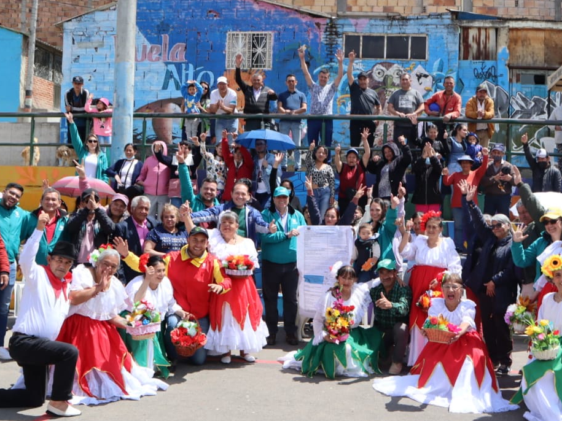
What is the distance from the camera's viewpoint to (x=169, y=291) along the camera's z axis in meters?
8.67

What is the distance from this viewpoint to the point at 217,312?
9.15 meters

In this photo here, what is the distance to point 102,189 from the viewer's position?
426 inches

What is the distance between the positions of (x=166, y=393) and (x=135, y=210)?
105 inches

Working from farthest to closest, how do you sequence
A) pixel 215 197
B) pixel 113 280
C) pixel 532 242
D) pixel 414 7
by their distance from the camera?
pixel 414 7 > pixel 215 197 > pixel 532 242 > pixel 113 280

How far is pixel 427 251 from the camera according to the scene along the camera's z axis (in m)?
9.00

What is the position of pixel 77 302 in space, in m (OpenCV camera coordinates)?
(-1.85, 0.85, 7.49)

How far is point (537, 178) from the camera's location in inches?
492

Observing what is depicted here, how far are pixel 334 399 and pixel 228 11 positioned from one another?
1856 centimetres

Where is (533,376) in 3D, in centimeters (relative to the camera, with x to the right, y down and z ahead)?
(223, 147, 692)

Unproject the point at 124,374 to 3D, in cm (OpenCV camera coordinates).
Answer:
(-149, 157, 781)

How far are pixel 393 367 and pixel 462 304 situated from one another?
125 centimetres

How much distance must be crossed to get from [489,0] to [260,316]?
69.1ft

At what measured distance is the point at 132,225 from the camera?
380 inches

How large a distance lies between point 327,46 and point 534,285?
667 inches

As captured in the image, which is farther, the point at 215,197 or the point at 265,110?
the point at 265,110

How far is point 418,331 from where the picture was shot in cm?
869

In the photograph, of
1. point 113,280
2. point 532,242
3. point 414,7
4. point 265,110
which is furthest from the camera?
point 414,7

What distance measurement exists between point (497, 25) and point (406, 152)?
1211 centimetres

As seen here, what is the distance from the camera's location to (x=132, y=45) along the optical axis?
12303 millimetres

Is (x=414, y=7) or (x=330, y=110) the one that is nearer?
(x=330, y=110)

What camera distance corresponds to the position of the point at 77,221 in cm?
948

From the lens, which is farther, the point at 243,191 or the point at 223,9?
the point at 223,9
